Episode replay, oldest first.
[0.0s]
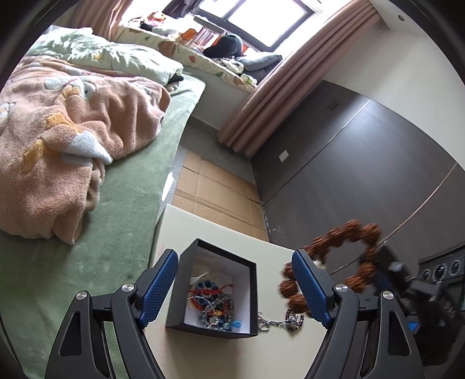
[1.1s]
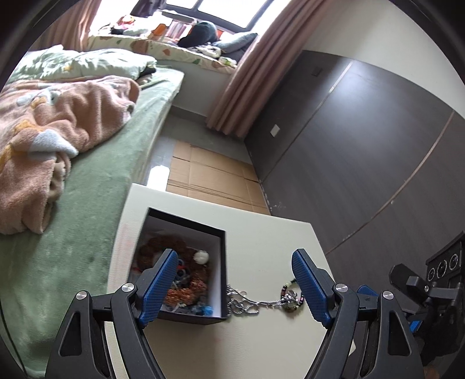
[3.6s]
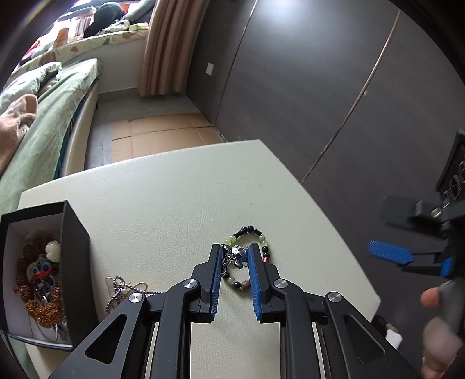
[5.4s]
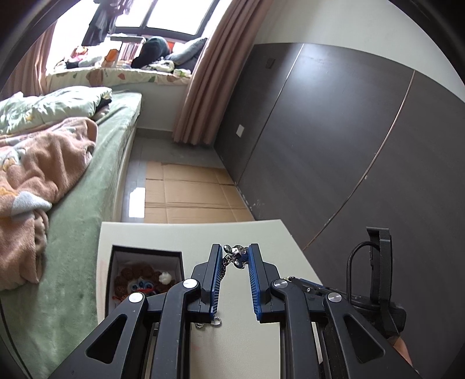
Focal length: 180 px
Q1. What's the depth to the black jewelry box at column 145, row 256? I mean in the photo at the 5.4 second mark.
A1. ~22.7 centimeters

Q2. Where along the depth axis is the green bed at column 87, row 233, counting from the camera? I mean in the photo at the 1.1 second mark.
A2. ~17.7 centimeters

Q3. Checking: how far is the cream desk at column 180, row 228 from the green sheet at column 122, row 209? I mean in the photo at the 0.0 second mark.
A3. ~10.1 centimeters

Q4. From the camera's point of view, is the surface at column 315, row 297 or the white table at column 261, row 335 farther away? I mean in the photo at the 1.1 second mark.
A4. the white table at column 261, row 335

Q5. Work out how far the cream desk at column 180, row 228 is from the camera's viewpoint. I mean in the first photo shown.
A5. ~28.9 centimeters

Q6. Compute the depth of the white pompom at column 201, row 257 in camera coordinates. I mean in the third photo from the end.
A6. ~20.4 centimeters

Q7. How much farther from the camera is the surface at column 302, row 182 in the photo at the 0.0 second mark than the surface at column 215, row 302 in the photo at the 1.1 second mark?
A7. 94.7 centimeters

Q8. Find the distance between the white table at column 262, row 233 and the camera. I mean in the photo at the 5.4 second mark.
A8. ~41.5 centimeters

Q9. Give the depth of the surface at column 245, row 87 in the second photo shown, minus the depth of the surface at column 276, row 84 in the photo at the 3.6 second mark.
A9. 65.6 centimeters

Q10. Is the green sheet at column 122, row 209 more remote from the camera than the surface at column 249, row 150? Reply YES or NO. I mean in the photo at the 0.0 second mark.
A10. NO

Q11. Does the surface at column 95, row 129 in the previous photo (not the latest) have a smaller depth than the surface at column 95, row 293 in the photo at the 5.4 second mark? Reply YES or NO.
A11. NO

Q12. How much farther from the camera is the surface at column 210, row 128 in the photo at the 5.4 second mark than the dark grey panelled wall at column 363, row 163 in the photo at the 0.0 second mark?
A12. 81.4 centimeters

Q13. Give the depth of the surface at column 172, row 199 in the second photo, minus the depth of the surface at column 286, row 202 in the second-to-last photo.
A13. 5.2 centimeters

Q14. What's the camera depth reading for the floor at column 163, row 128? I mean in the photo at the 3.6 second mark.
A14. ~100.7 centimeters

